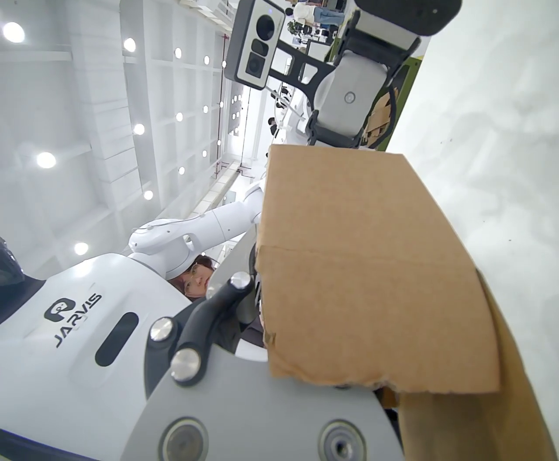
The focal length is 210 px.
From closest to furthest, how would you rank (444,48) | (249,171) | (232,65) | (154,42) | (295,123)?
(232,65) < (295,123) < (444,48) < (154,42) < (249,171)

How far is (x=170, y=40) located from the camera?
14.872 ft

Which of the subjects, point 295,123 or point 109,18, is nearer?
point 295,123

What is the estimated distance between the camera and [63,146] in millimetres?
3241

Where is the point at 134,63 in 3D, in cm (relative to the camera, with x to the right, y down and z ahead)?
(-269.8, -311.9, 392.1)

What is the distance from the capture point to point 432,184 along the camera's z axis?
0.361m

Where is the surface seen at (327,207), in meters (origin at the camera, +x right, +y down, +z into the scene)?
(0.023, -0.006, 0.086)

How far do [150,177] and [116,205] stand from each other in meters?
1.090

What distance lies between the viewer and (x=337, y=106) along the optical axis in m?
0.170

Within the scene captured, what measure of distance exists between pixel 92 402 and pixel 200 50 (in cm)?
734.3

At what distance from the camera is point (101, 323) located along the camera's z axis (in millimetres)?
251

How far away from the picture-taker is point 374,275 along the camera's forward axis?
67 mm

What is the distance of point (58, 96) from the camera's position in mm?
2979

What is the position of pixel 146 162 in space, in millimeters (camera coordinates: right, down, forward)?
(-2893, -1356, 4761)

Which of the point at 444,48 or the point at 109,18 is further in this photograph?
the point at 109,18

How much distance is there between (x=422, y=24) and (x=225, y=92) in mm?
8138

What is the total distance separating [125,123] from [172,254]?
4.836 metres

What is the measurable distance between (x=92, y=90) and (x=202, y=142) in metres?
3.262

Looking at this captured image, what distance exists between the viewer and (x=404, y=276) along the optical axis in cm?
6.7

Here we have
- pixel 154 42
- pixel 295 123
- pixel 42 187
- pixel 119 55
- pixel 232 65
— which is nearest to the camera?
pixel 232 65

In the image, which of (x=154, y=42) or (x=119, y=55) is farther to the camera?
(x=154, y=42)

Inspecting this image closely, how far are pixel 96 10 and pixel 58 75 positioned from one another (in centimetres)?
124.1

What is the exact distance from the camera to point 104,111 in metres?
3.572
